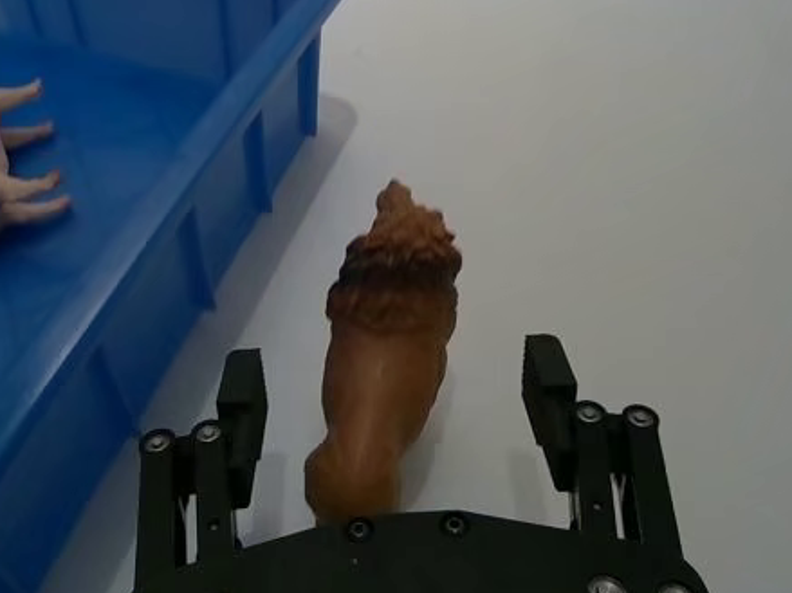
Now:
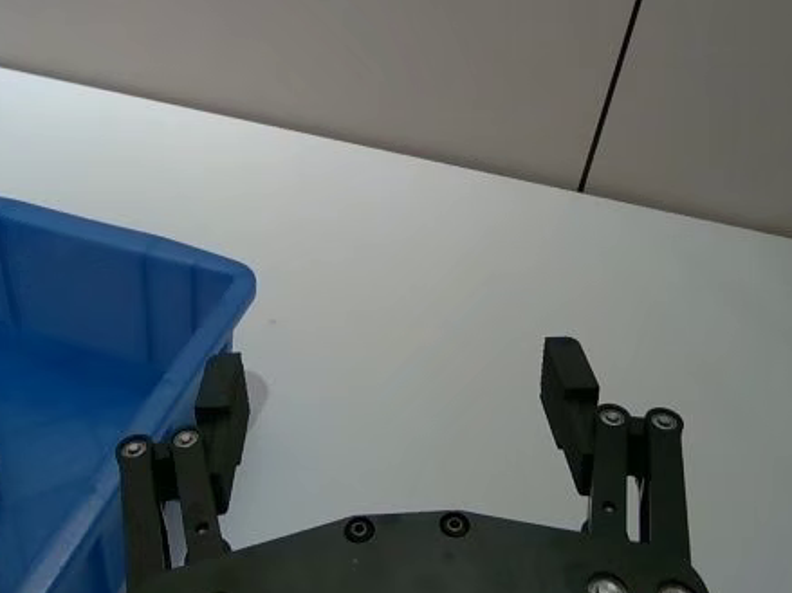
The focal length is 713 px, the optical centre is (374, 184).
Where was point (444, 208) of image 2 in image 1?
out of view
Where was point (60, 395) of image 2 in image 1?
[133, 113]
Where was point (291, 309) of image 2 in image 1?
[375, 41]
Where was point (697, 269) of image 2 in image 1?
out of view
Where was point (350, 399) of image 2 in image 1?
[445, 127]
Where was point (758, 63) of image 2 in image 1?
out of view
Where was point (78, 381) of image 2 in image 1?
[151, 100]
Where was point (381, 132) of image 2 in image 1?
out of view
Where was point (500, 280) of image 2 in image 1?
[608, 19]
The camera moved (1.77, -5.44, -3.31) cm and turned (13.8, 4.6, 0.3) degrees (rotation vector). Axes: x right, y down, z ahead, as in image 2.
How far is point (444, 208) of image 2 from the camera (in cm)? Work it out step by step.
Match in image 1: out of view, so can't triangulate
Estimated depth ≈ 50.5 cm
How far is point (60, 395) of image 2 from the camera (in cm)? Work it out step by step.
Match in image 1: (133, 113)
Lens distortion: small
Without the rotation = (133, 113) rotated by (-13.8, -4.6, -0.3) degrees = (66, 288)
Parallax in y = 288 − 395 = -107 px
Pixels from centre = 288 − 184 = 104 px
Depth = (focal length × move down − pixels from centre × move ahead) ÷ parallax = (713 × (-5.44) − 104 × (-3.31)) ÷ (-107) = (-3878.72 − (-344.24)) ÷ (-107) = -3534.48 ÷ (-107) = 33.0 cm
